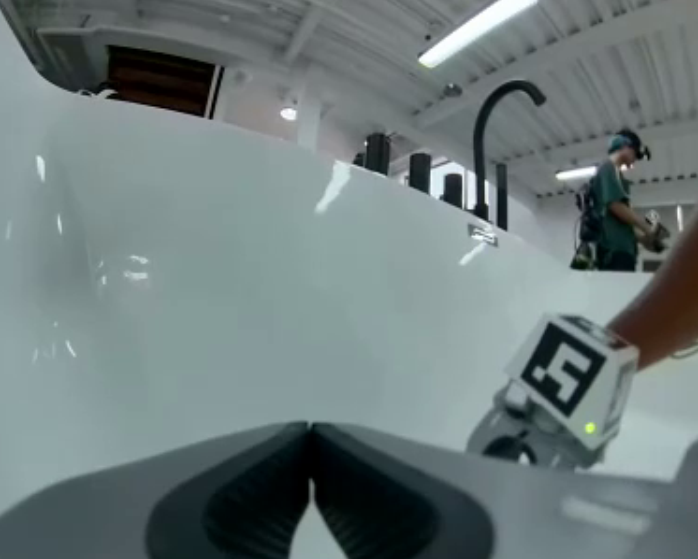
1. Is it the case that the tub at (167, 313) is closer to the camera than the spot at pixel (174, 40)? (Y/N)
Y
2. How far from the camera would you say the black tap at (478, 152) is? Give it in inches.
About 24.4 in
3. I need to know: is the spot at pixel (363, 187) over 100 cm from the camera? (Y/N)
N
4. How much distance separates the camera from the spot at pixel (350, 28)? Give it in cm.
About 228.2 cm
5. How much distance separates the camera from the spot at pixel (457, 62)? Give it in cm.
About 261.2 cm
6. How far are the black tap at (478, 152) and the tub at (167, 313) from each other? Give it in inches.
About 27.5 in
